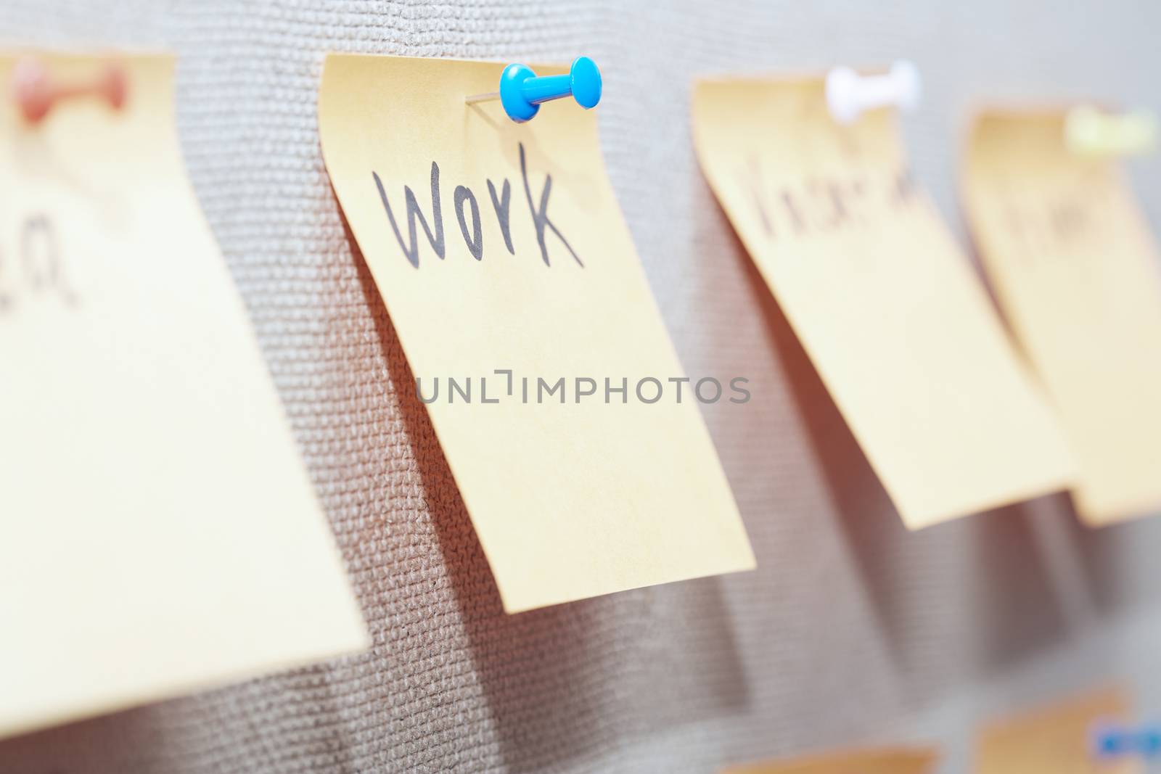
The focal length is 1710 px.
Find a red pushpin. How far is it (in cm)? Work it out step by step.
Pixel: (50, 92)
Edges: (13, 89), (125, 86)
Size in the image = √((125 − 13)² + (89 − 86)²) = 112 px
Physical size ≈ 1.3 cm
Distance from the camera = focal length × physical size / size in the image = 1710 × 1.3 / 112 = 19.8 cm
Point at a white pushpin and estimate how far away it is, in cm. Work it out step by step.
Pixel: (871, 91)
Edges: (827, 99), (920, 81)
Size in the image = √((920 − 827)² + (99 − 81)²) = 95 px
Physical size ≈ 1.6 cm
Distance from the camera = focal length × physical size / size in the image = 1710 × 1.6 / 95 = 28.8 cm
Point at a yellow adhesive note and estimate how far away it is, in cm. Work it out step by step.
Pixel: (527, 333)
Edges: (388, 59), (653, 579)
Size in the image = √((653 − 388)² + (579 − 59)²) = 584 px
Physical size ≈ 7.7 cm
Distance from the camera = focal length × physical size / size in the image = 1710 × 7.7 / 584 = 22.5 cm
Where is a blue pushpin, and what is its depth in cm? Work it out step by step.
Pixel: (543, 88)
Edges: (464, 101), (599, 79)
Size in the image = √((599 − 464)² + (101 − 79)²) = 137 px
Physical size ≈ 1.8 cm
Distance from the camera = focal length × physical size / size in the image = 1710 × 1.8 / 137 = 22.5 cm
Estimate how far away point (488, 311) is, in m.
0.223
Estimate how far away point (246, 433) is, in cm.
19.5
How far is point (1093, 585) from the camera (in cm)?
34.6
